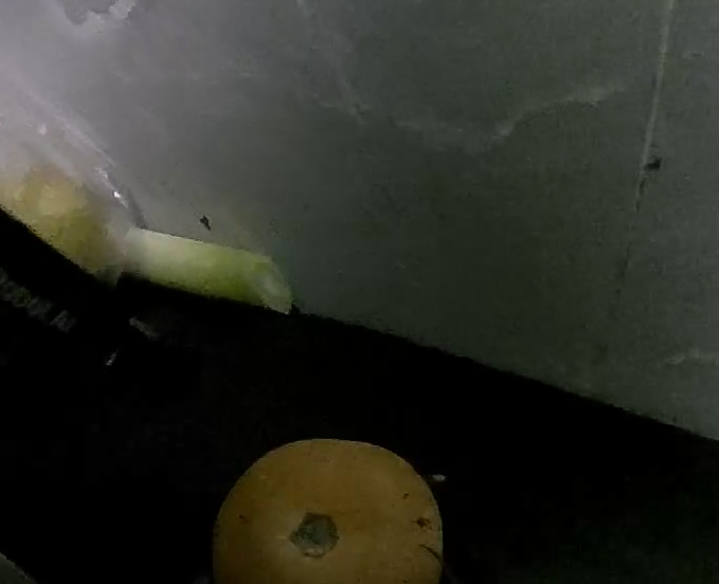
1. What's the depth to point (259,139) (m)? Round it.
0.27
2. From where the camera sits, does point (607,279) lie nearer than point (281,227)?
Yes.
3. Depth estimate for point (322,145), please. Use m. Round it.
0.26
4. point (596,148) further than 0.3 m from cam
No.
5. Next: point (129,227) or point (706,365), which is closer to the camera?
point (706,365)
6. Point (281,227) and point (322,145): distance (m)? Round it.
0.04
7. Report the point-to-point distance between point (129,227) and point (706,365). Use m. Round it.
0.22
